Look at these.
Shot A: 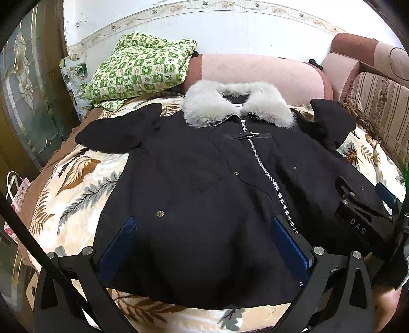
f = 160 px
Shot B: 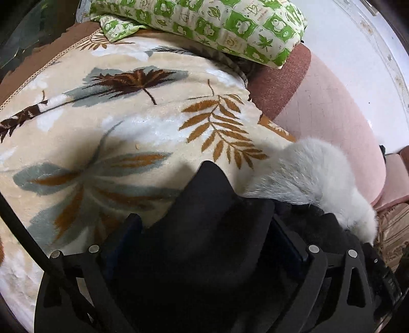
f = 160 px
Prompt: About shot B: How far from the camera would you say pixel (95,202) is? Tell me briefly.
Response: Somewhere near 0.102 m.

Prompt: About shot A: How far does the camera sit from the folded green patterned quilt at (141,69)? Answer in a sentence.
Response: It's 0.493 m away.

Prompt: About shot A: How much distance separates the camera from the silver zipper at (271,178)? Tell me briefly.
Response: Somewhere near 0.263 m.

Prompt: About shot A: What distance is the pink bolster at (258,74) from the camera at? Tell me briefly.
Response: Somewhere near 0.560 m.

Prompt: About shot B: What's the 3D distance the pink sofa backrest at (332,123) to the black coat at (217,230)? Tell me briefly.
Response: Estimated: 0.380 m.

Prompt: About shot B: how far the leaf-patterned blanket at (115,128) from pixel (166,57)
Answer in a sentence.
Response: I'd say 0.170 m.

